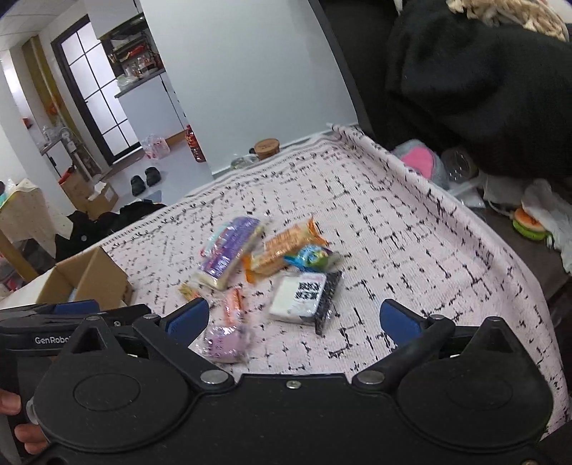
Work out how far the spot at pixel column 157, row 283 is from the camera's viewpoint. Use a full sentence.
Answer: The spot at pixel column 157, row 283 has a depth from the camera of 37.3 centimetres.
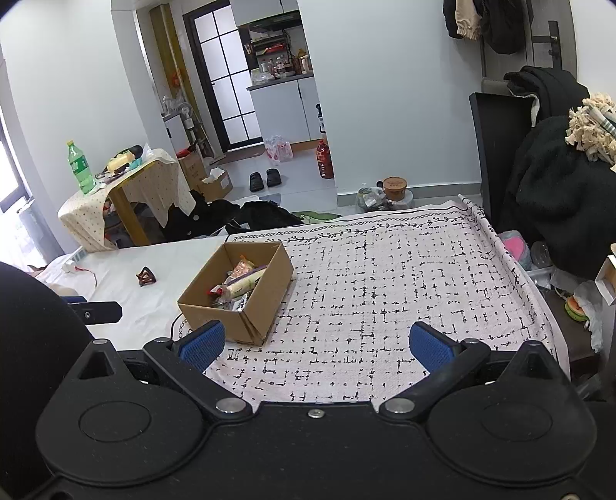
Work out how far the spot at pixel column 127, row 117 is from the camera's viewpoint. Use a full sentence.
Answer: The spot at pixel column 127, row 117 has a depth from the camera of 142.9 centimetres.
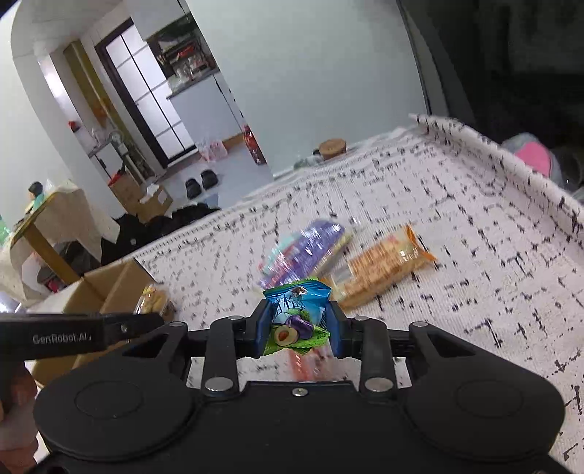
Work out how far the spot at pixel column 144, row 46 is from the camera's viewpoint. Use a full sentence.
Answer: The spot at pixel column 144, row 46 has a depth from the camera of 202.3 centimetres.
